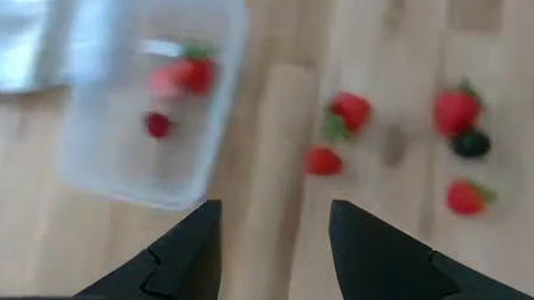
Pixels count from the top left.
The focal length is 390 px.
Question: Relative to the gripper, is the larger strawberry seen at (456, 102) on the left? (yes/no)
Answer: No.

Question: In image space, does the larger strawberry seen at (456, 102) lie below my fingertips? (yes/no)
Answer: No.

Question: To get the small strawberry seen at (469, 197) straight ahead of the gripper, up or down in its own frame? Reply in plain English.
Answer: It's down.

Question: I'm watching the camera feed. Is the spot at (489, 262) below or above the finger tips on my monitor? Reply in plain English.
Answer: The spot at (489, 262) appears below the finger tips in the photo.

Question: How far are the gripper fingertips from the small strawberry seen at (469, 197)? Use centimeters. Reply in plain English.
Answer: 23.0 centimetres from the fingertips.

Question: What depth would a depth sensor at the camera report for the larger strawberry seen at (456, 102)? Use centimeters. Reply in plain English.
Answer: 28.5 centimetres from the camera.

